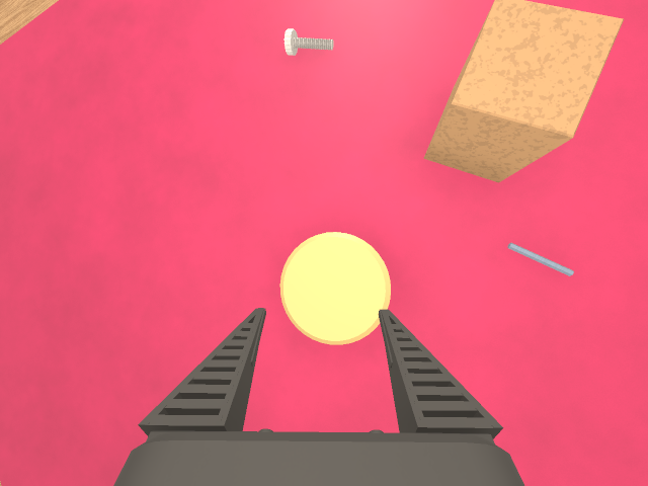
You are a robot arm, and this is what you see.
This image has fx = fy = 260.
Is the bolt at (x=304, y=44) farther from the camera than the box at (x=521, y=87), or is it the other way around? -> The bolt
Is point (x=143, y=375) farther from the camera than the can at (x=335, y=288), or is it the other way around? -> Point (x=143, y=375)
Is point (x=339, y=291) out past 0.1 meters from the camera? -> Yep
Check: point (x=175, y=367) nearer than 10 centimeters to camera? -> Nope
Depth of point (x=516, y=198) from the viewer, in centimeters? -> 20.5 centimeters
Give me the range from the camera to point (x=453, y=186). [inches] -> 8.4 inches
